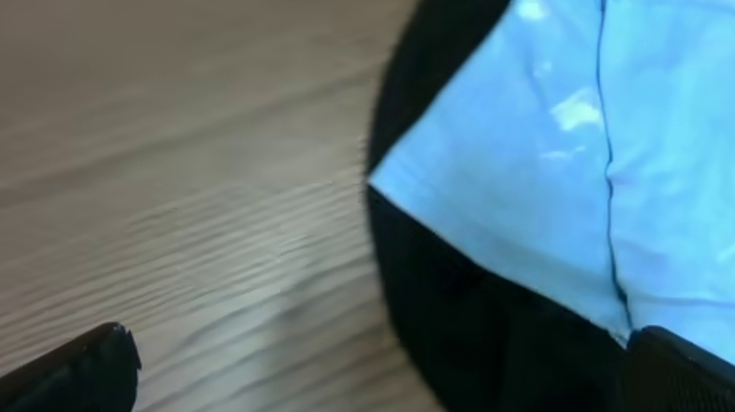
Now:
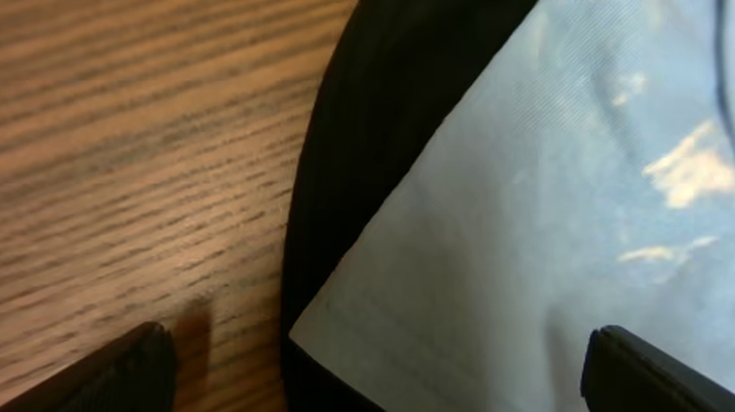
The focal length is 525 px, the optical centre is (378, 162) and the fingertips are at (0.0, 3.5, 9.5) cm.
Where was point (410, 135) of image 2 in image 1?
[426, 95]
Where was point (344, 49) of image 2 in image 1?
[396, 54]
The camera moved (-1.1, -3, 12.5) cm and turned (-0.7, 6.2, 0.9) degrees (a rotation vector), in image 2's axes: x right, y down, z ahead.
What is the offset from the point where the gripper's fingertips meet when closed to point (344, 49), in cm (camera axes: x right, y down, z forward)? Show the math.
Match in image 1: (396, 54)
Lens distortion: small
Corrected for the turn = (396, 54) rotated by (0.7, -6.2, -0.9) degrees = (337, 47)
Shift in x = 337 - 344 = -7 px, too small to triangulate
Depth ≈ 13.1 cm
Right of the camera = (x - centre x) × depth / focal length = (344 - 378) × 13.1 / 525 = -0.8 cm
Down from the camera = (y - centre y) × depth / focal length = (49 - 162) × 13.1 / 525 = -2.8 cm
Offset = (right, down, depth) - fingertips = (-0.8, -2.8, 13.1) - (0.0, 3.5, 9.5) = (-0.8, -6.3, 3.6) cm
Between the fingers? no
